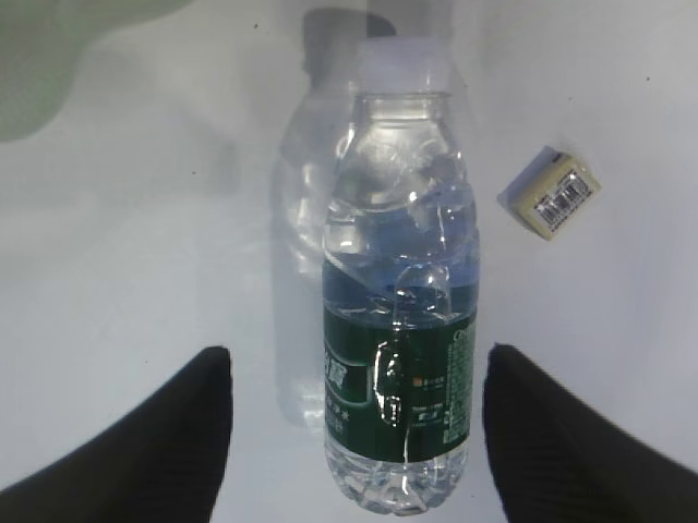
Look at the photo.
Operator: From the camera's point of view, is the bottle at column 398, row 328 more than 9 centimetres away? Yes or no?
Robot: yes
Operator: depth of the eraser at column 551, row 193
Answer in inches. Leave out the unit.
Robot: 8.9
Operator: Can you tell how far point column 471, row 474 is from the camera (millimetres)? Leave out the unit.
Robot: 280
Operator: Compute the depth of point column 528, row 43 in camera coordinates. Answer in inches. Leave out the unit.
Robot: 8.6
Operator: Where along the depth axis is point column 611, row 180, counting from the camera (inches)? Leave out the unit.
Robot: 9.5
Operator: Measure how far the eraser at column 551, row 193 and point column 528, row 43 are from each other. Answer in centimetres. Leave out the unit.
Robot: 6.2
